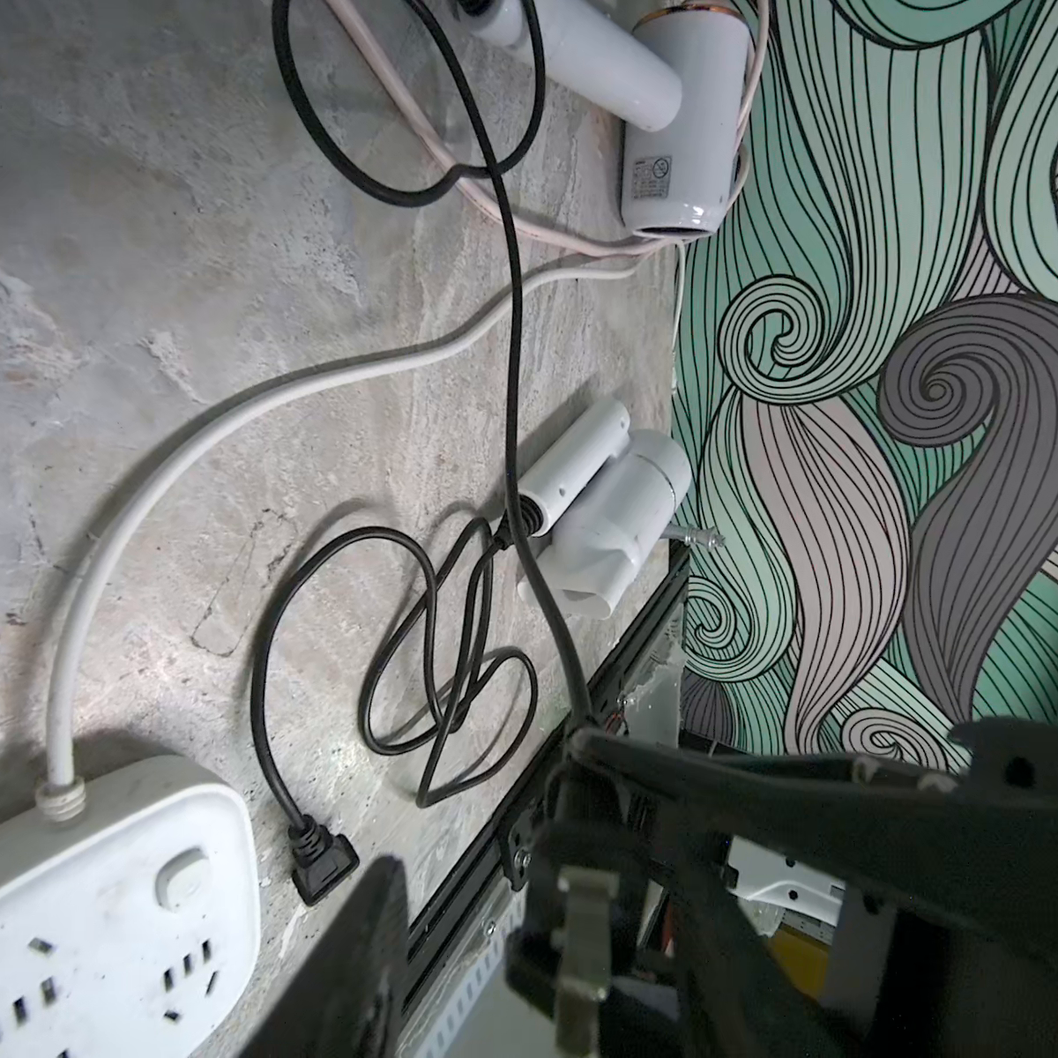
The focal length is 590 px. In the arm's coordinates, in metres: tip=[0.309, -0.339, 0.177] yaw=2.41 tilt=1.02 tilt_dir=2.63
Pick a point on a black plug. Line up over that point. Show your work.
Black plug: at (574, 899)
Spot straight below the gripper: (92, 643)
Gap right in the image ≈ 0.001 m
Gap up in the image ≈ -0.001 m
Image right, in the arm's axes = (cos(yaw), sin(yaw)) = (cos(2.41), sin(2.41)) = (-0.744, 0.668)
Image up, in the arm's axes = (-sin(yaw), cos(yaw)) = (-0.668, -0.744)
Move = gap right * image right + gap up * image up = 0.001 * (-0.744, 0.668) + (-0.001) * (-0.668, -0.744) = (0.000, 0.001) m
New position = tip + move = (0.309, -0.339) + (0.000, 0.001) = (0.309, -0.338) m
Distance to move = sqrt(0.000^2 + 0.001^2) = 0.001 m
Lined up before moving (within 0.02 m)? 0.001 < 0.02, so yes
